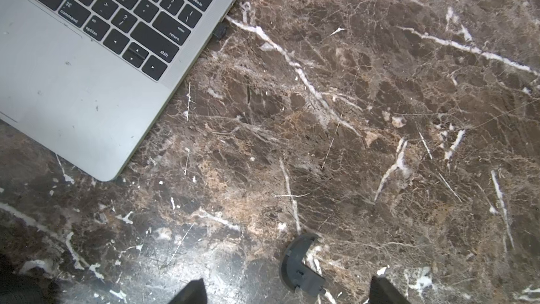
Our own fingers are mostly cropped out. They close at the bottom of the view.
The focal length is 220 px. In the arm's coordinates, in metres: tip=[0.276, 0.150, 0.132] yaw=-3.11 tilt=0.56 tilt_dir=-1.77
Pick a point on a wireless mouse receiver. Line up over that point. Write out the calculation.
Wireless mouse receiver: pixel (220, 32)
Where the gripper would land: (271, 232)
Gap right in the picture ≈ -0.051 m
Gap up in the picture ≈ 0.174 m
Picture right, in the arm's axes = (cos(yaw), sin(yaw)) = (cos(-3.11), sin(-3.11)) = (-1.000, -0.032)
Picture up, in the arm's axes = (-sin(yaw), cos(yaw)) = (0.032, -1.000)
Move = gap right × picture right + gap up × picture up = -0.051 × (-1.000, -0.032) + 0.174 × (0.032, -1.000) = (0.057, -0.172) m
Goal = tip + move = (0.276, 0.150) + (0.057, -0.172) = (0.333, -0.022) m
Length of the move = √(0.057² + (-0.172)²) = 0.181 m
Lined up to begin with (within 0.02 m)? 0.181 ≥ 0.02, so no
